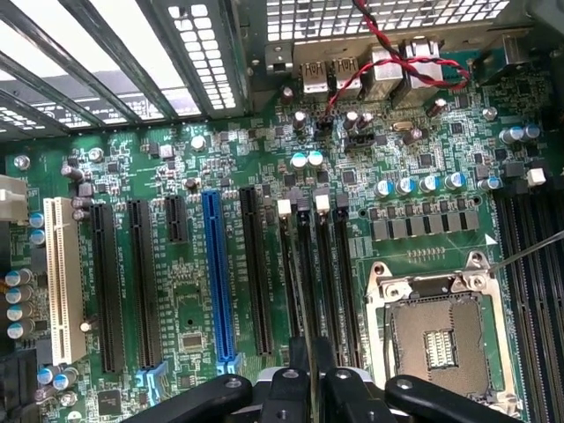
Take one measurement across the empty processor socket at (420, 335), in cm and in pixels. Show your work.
Actual size: about 7.7 cm
Edges: (369, 341), (504, 326)
Size in pixels = sqrt((504 - 369)^2 + (341 - 326)^2) = 136 px
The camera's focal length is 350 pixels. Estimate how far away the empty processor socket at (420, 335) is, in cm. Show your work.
Depth = focal length * actual size / size in pixels = 350 * 7.7 / 136 = 19.8 cm
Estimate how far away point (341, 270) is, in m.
0.191
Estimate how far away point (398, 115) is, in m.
0.202
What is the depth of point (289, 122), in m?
0.201
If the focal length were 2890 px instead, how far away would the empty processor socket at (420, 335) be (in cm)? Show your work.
Depth = focal length * actual size / size in pixels = 2890 * 7.7 / 136 = 163.6 cm
